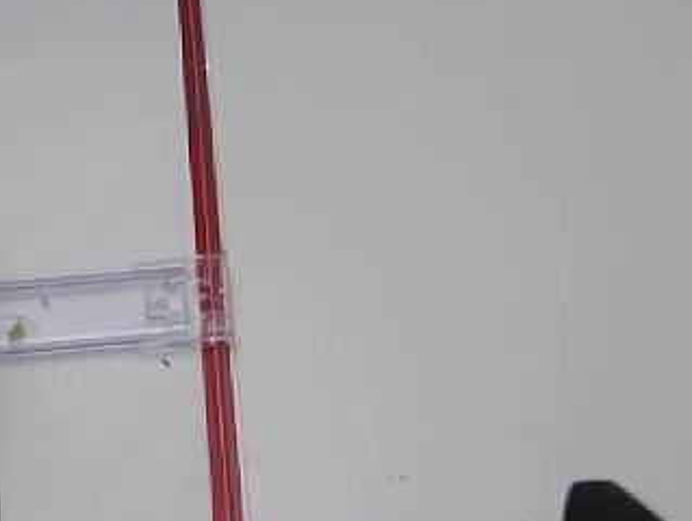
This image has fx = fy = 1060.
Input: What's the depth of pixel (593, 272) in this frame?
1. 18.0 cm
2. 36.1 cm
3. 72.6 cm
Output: 2
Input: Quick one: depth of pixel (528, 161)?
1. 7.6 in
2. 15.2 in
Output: 2
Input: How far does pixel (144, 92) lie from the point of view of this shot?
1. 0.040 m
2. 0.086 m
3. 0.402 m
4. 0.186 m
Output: 3
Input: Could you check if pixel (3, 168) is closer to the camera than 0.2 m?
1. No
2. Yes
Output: 1
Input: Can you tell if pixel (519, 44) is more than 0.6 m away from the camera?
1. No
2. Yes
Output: 1
